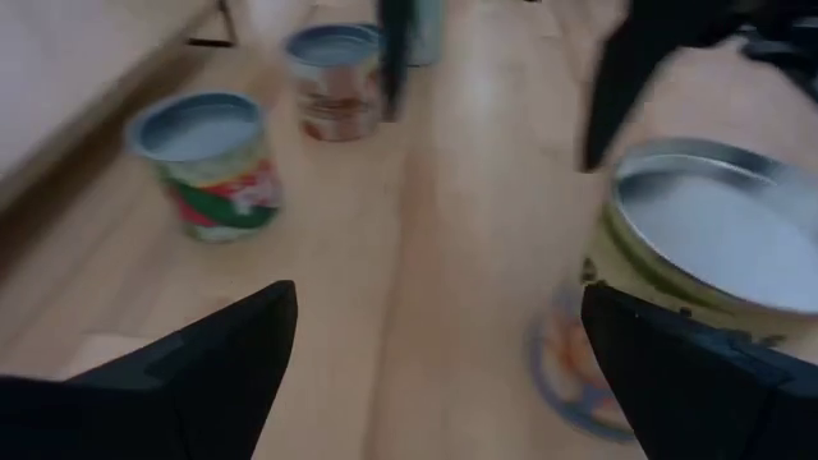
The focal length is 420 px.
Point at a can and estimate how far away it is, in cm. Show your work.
Location: (197, 133)
Edges: (187, 96), (224, 240)
Span in the image = √((224 − 187)² + (240 − 96)²) = 149 px
Real span ≈ 8.3 cm
Distance from the camera = focal length × real span ÷ span in the image = 420 × 8.3 ÷ 149 = 23.4 cm
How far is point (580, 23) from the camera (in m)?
0.467
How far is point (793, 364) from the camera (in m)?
0.066
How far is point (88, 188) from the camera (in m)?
0.260
